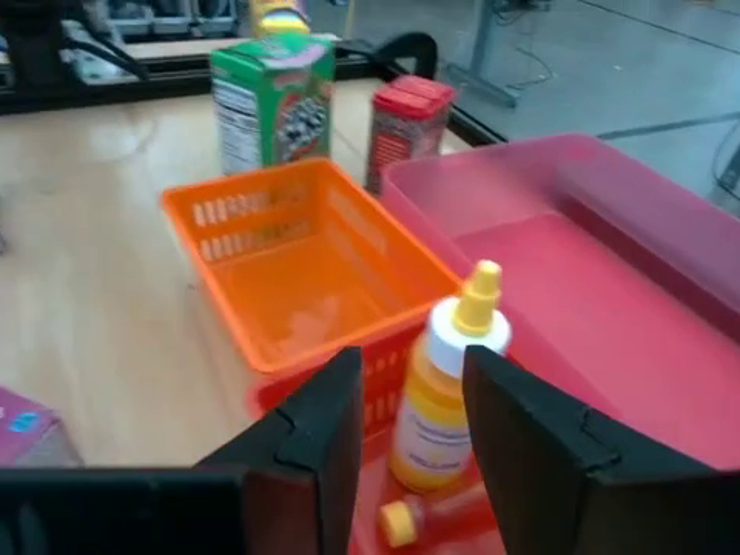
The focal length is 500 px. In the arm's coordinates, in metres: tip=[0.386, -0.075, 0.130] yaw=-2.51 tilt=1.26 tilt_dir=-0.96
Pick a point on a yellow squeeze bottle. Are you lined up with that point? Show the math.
Yellow squeeze bottle: pixel (450, 384)
Going straight down, the gripper lands: below the image
Offset right in the image ≈ 0.022 m
Offset up in the image ≈ 0.037 m
Image right, in the arm's axes = (cos(yaw), sin(yaw)) = (cos(-2.51), sin(-2.51)) = (-0.807, -0.590)
Image up, in the arm's axes = (-sin(yaw), cos(yaw)) = (0.590, -0.807)
Move = offset right × image right + offset up × image up = 0.022 × (-0.807, -0.590) + 0.037 × (0.590, -0.807) = (0.004, -0.043) m
Goal = tip + move = (0.386, -0.075) + (0.004, -0.043) = (0.390, -0.118) m
Length of the move = √(0.004² + (-0.043)²) = 0.043 m
Lined up (within 0.02 m)? 0.043 ≥ 0.02, so no
